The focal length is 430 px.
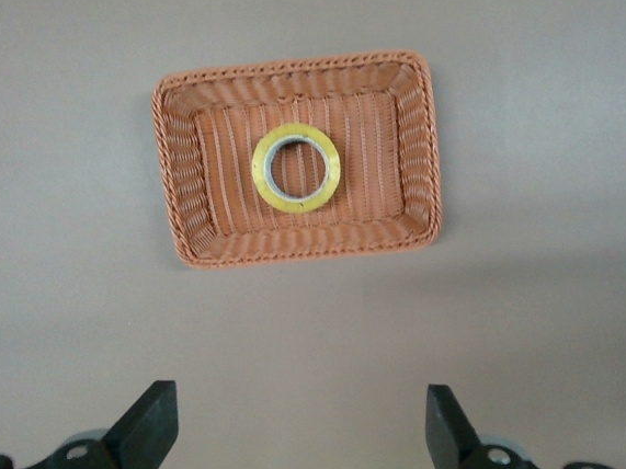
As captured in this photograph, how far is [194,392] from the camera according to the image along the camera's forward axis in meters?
0.641

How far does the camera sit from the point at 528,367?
2.031 feet

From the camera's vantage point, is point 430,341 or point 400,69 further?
point 430,341

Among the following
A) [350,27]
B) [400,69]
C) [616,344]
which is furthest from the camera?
[616,344]

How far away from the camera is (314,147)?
1.861 feet

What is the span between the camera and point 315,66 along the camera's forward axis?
0.521 m

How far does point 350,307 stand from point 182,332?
25.0 centimetres

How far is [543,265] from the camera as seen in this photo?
0.600 metres

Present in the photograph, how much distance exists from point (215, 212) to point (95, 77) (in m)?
0.240

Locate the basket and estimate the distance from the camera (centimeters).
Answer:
(413, 144), 55.4 centimeters

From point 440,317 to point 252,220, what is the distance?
0.306 metres

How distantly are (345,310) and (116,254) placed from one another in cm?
34.0

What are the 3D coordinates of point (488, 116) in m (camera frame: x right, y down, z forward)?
(0.241, -0.162, 0.577)

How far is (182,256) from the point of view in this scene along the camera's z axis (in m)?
0.552

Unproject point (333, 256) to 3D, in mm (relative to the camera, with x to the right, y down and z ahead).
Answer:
(27, 29, 550)

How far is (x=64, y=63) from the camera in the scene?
1.926 feet

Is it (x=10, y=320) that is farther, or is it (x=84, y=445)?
(x=10, y=320)

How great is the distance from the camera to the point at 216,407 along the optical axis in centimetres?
64.2
